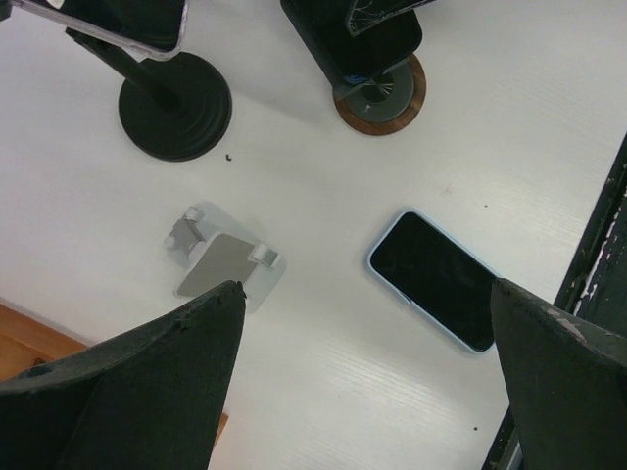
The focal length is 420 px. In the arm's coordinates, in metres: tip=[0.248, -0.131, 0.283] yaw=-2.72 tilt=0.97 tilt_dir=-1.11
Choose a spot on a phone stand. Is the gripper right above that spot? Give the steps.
Phone stand: at (175, 97)
Spot straight below the gripper: (381, 279)
Offset right in the image ≈ -0.200 m
Offset up in the image ≈ 0.179 m
Image right, in the arm's axes = (cos(yaw), sin(yaw)) = (cos(-2.72), sin(-2.72)) = (-0.912, -0.409)
Image up, in the arm's axes = (-sin(yaw), cos(yaw)) = (0.409, -0.912)
Move = offset right × image right + offset up × image up = -0.200 × (-0.912, -0.409) + 0.179 × (0.409, -0.912) = (0.256, -0.081) m
Target = tip + move = (0.248, -0.131) + (0.256, -0.081) = (0.504, -0.212) m
Length of the move = √(0.256² + (-0.081)²) = 0.269 m
Lined up (within 0.02 m)? 0.269 ≥ 0.02, so no
